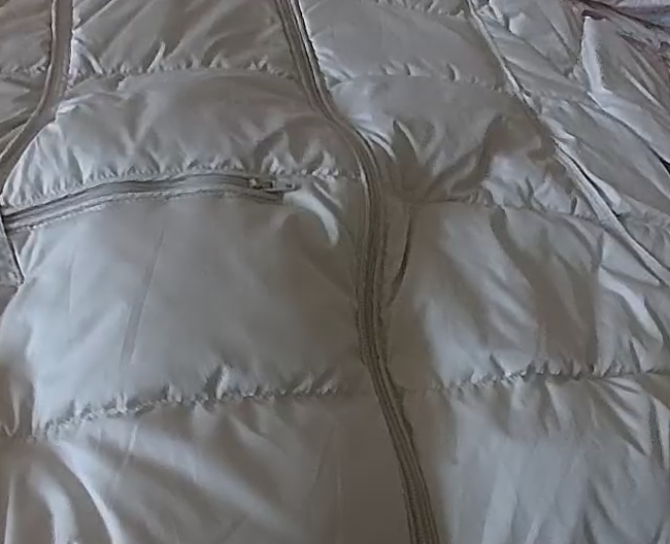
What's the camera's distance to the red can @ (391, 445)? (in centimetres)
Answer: red can not found
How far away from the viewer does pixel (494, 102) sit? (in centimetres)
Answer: 38.2 centimetres
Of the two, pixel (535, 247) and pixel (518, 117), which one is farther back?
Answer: pixel (518, 117)
